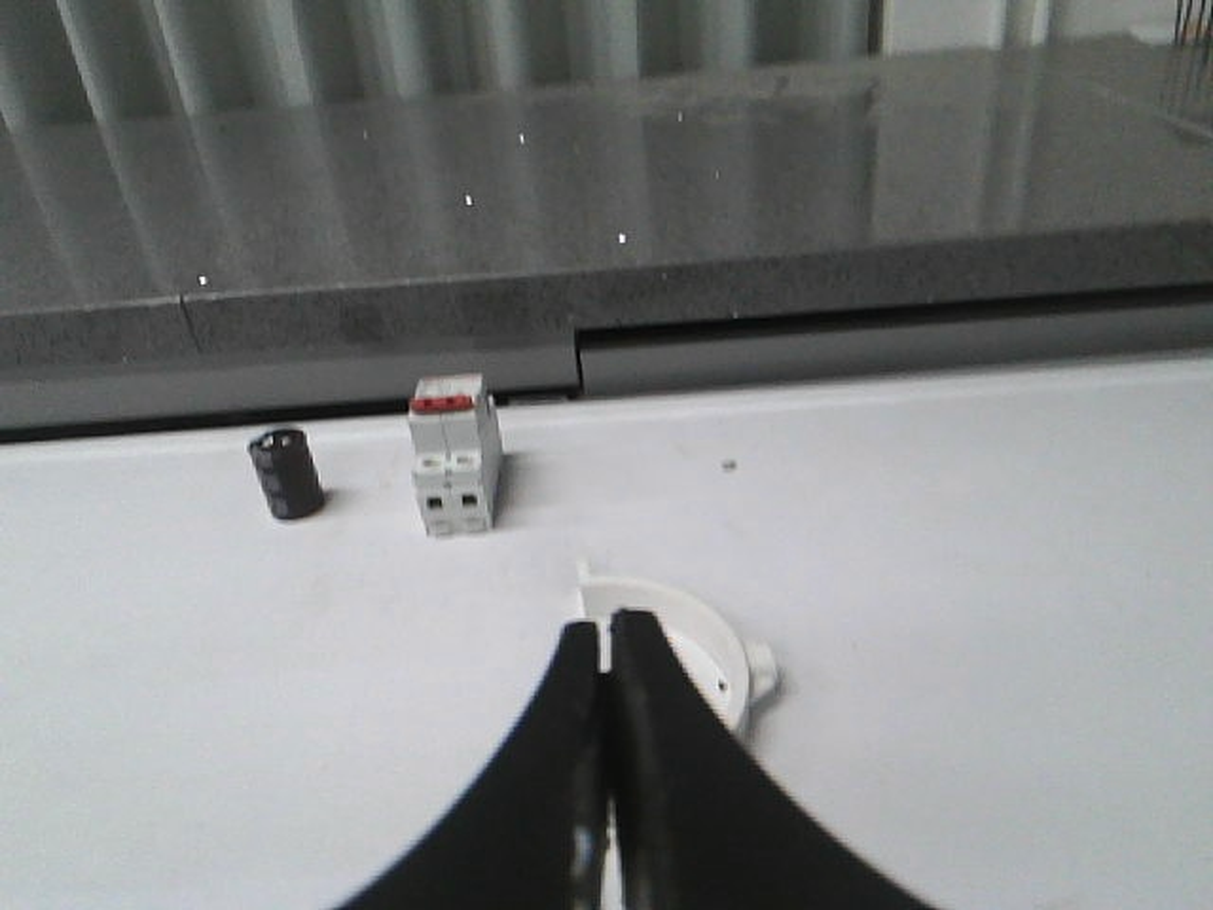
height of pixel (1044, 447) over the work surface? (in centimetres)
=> about 0.0 cm
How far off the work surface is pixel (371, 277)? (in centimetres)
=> about 9.2 cm
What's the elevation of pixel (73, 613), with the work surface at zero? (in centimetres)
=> about 0.0 cm
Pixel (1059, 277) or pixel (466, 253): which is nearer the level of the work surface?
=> pixel (1059, 277)
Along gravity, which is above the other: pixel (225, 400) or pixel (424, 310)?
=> pixel (424, 310)
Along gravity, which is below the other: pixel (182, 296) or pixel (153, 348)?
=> pixel (153, 348)
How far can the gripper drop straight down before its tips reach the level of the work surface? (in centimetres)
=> about 20.8 cm
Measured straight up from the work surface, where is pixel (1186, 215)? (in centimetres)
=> about 8.9 cm
